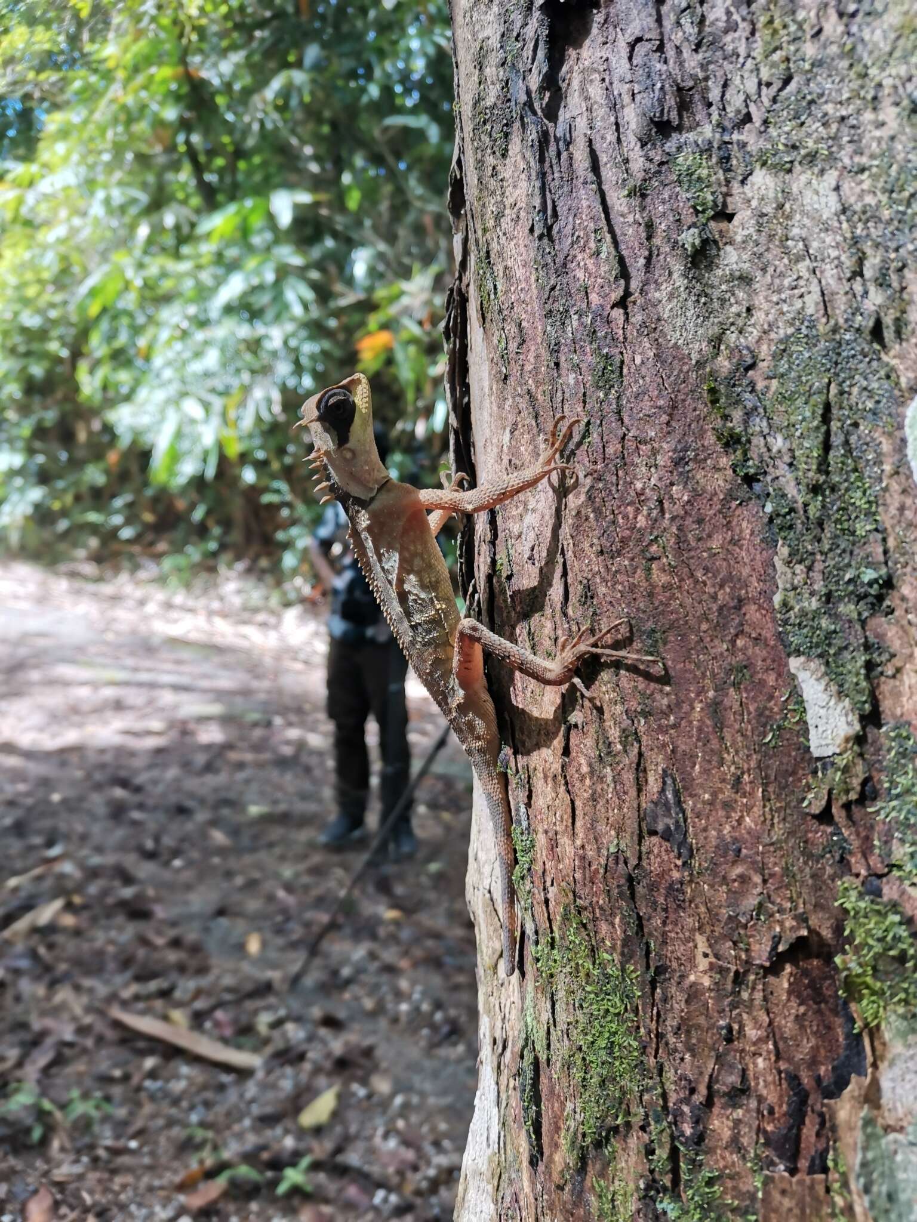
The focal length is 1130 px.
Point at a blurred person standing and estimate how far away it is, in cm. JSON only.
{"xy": [361, 688], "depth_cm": 411.1}
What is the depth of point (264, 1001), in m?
3.19
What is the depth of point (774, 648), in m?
1.20
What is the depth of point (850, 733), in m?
1.16
